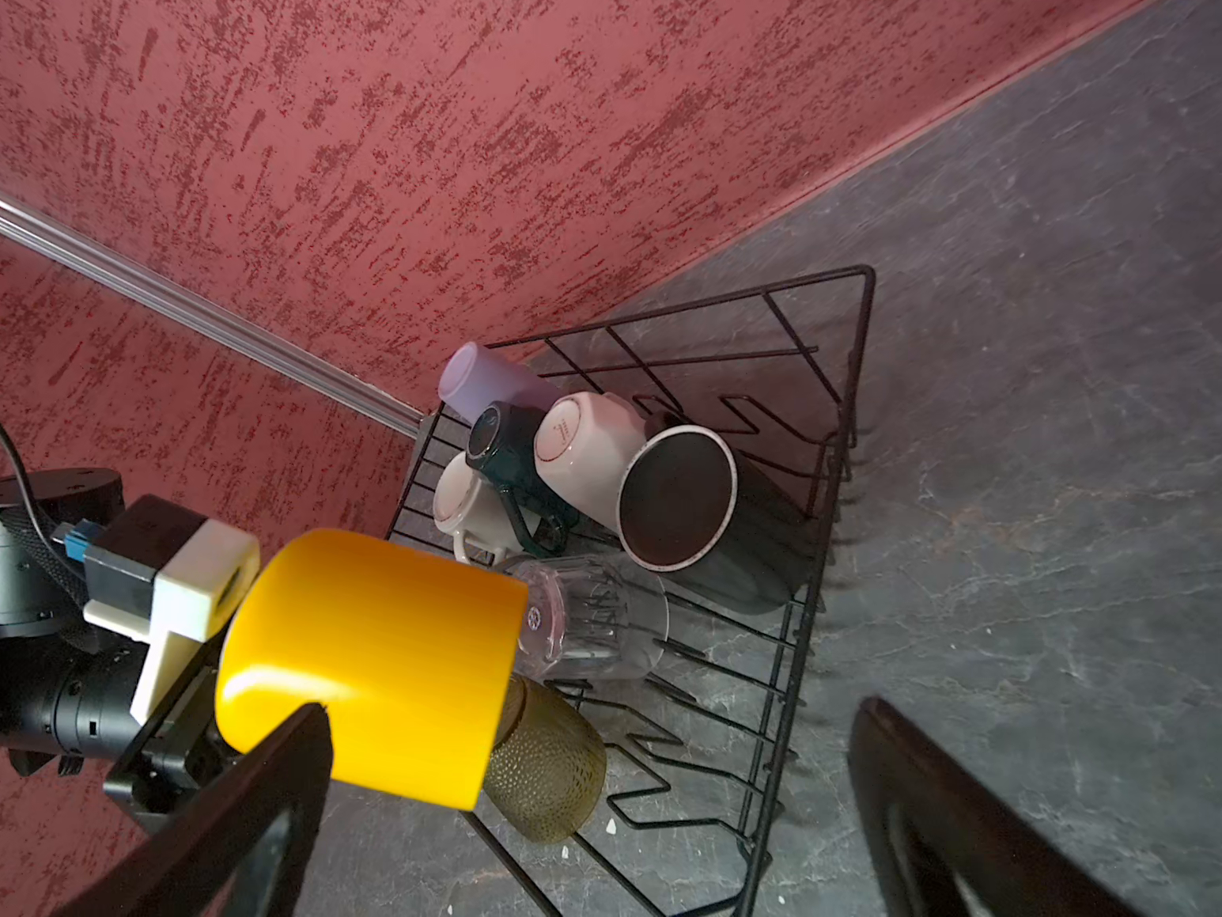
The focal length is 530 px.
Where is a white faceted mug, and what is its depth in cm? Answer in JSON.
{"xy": [584, 452], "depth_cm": 34.7}
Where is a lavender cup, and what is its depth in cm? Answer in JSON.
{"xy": [489, 384], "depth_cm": 49.9}
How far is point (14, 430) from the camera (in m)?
0.622
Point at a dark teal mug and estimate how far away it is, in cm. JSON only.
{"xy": [515, 452], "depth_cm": 42.7}
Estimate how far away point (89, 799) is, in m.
0.592
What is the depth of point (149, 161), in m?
0.573
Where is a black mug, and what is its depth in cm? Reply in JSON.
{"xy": [703, 518], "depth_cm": 27.5}
